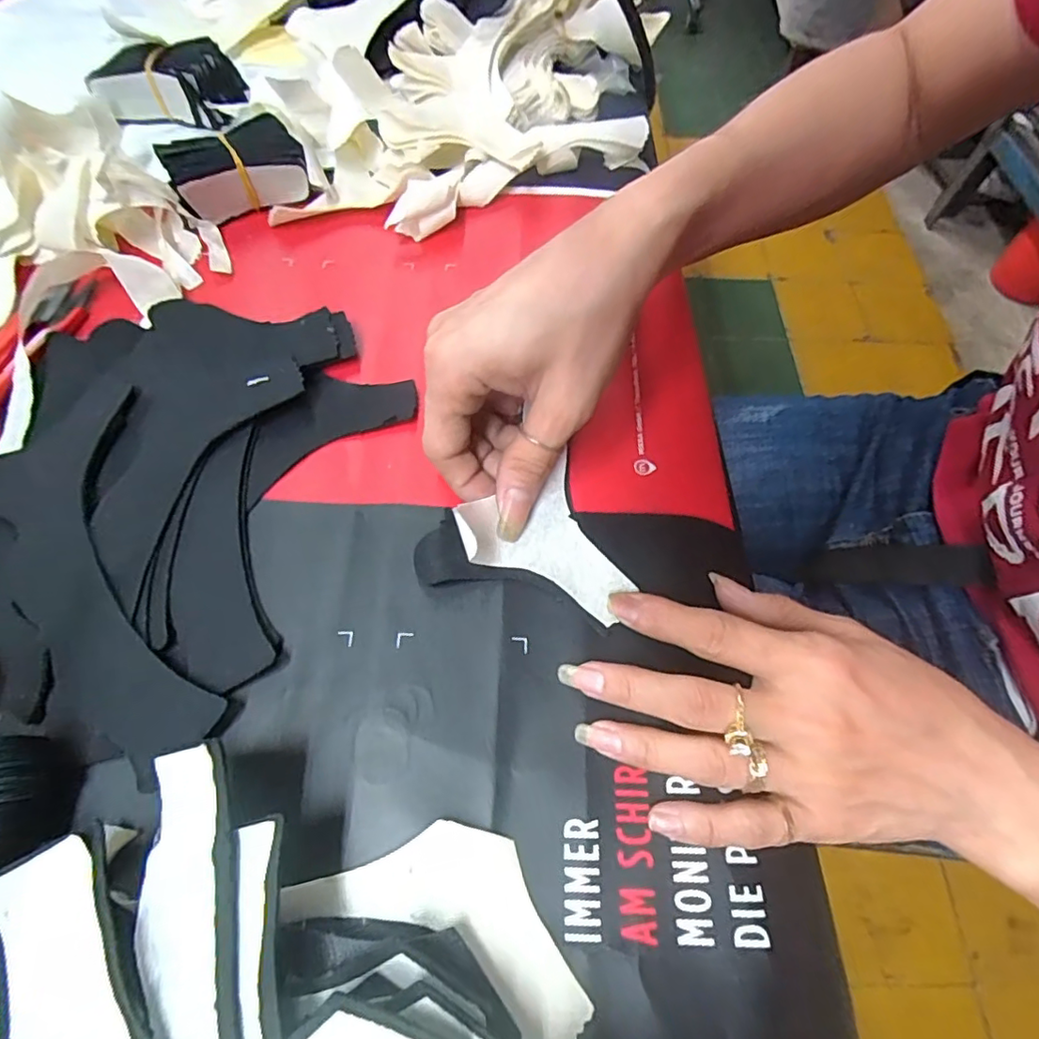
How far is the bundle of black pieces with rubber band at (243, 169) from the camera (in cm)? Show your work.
Edge pixels: (171, 186), (303, 145)
Real size ≈ 8.3 cm
Size in pixels = √((303 − 171)² + (186 − 145)²) = 138 px
Focal length ≈ 570 px
Distance = focal length × real size / size in pixels = 570 × 8.3 / 138 = 34.3 cm
